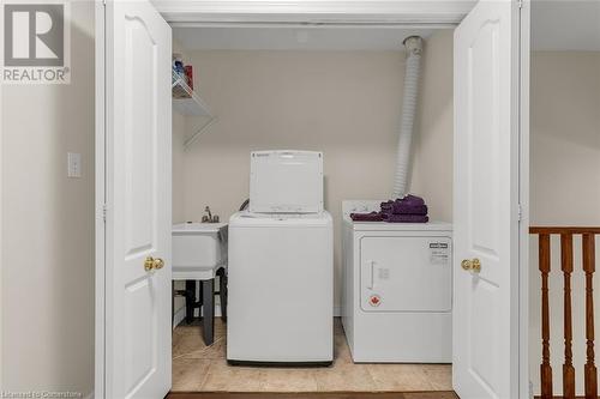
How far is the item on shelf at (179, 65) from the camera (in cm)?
273.8
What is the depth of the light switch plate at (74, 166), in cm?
175.8
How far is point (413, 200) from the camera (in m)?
2.760
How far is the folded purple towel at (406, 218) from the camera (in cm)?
273.2
